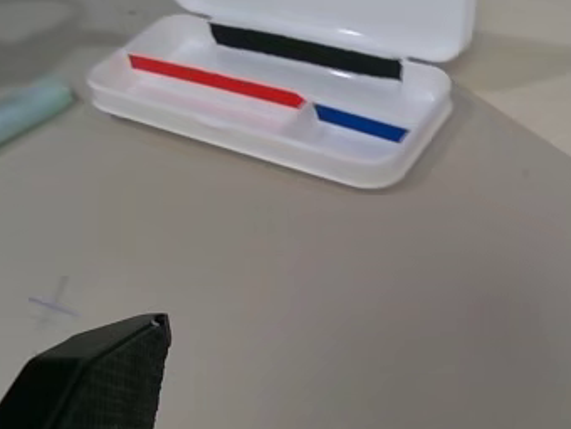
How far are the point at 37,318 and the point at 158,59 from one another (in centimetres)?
18.8

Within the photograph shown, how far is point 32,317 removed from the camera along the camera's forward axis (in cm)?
29.8

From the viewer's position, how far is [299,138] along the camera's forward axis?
0.361m

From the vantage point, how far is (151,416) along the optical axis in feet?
0.315

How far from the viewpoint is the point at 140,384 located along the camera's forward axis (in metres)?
0.091

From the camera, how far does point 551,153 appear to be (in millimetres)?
329

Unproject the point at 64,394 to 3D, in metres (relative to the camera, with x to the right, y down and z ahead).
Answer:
(-0.023, 0.019, 0.070)

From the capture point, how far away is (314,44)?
1.324 ft

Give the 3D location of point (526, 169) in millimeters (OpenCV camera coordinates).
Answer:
(120, -23, 323)

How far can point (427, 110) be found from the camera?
36.0cm

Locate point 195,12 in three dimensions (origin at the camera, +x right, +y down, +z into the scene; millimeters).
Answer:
(-56, -126, 436)

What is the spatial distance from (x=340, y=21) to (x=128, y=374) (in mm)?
342

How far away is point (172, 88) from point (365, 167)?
0.147 m

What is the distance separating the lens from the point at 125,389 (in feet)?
0.279

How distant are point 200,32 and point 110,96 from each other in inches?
3.48

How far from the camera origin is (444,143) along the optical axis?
348 mm

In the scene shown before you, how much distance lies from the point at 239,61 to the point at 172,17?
56 mm

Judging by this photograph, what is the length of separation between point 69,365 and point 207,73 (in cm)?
34.0
